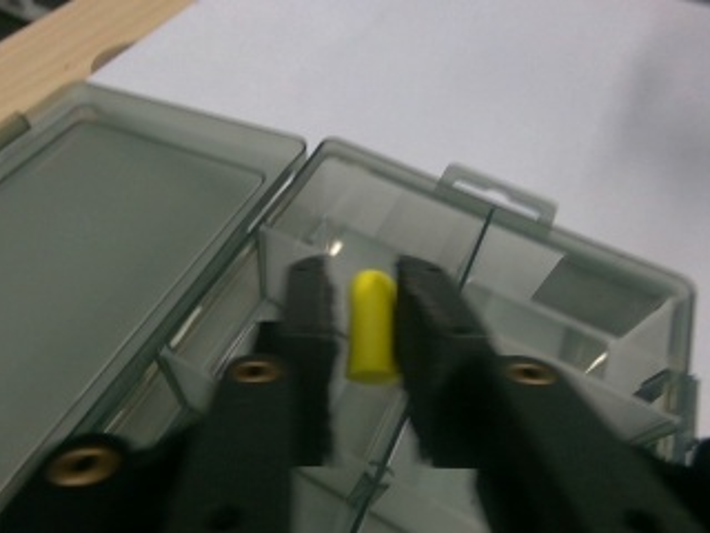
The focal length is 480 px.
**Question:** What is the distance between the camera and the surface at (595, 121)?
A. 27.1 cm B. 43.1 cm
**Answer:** A

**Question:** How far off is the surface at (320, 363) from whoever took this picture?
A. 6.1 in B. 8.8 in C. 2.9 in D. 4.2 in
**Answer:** C

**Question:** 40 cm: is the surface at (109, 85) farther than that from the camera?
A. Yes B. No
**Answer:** B

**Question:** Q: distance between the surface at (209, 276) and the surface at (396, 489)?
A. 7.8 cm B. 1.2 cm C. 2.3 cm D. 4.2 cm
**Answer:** A

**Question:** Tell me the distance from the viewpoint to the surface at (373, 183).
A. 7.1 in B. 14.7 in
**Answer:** A

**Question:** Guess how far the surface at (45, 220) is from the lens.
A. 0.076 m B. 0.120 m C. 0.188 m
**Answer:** C

